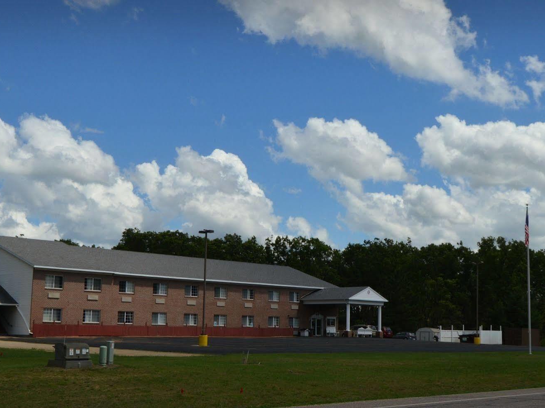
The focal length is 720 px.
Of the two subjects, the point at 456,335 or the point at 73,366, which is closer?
the point at 73,366

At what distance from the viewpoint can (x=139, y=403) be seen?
16.4m

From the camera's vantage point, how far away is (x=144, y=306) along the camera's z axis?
62262 mm

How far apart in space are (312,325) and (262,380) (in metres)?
55.4

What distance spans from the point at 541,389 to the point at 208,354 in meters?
15.4

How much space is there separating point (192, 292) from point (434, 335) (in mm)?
22351

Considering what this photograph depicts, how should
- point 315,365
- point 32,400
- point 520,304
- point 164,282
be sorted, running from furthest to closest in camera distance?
1. point 520,304
2. point 164,282
3. point 315,365
4. point 32,400

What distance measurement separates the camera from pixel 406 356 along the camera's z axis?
33.7 meters

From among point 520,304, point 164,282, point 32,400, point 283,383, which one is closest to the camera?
point 32,400

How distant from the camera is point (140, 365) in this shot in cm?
2249

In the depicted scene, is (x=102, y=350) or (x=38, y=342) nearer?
(x=102, y=350)

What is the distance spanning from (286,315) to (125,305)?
60.4ft

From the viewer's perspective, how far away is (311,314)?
7521cm

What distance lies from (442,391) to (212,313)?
48.0m

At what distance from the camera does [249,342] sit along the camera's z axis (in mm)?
48387

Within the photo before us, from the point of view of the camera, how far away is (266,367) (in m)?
24.4

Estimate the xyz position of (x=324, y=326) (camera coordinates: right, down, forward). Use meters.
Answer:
(5.40, 12.85, 74.71)

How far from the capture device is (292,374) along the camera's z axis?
22.6m

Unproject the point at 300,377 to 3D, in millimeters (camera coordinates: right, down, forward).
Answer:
(860, 5320, 21952)

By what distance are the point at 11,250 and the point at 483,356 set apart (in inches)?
1472

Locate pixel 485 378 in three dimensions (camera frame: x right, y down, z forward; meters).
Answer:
(7.33, 5.99, 24.32)

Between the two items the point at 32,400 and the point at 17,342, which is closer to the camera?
the point at 32,400

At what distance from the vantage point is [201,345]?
131 ft
